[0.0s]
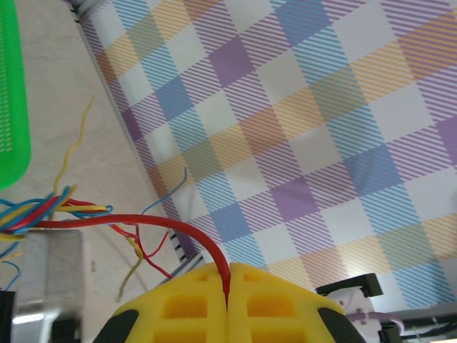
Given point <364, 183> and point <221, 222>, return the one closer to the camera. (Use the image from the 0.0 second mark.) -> Point <364, 183>.
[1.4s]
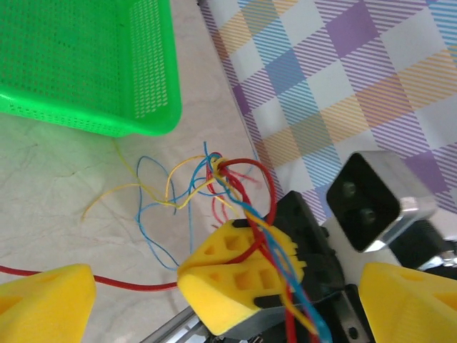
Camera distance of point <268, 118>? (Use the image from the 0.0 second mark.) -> About 64.0 centimeters.
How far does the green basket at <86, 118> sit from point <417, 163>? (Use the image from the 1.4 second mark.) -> About 62.4 centimeters.
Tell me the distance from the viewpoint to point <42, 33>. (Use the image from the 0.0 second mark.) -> About 58.8 centimeters.
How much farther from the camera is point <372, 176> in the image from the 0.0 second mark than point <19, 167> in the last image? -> 25.7 centimeters.
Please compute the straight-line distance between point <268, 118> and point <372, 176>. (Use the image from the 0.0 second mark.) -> About 25.3 centimeters.
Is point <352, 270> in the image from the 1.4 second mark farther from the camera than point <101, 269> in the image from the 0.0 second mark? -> No.
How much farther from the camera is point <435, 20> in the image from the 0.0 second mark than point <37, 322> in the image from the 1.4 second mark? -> 43.2 centimeters.
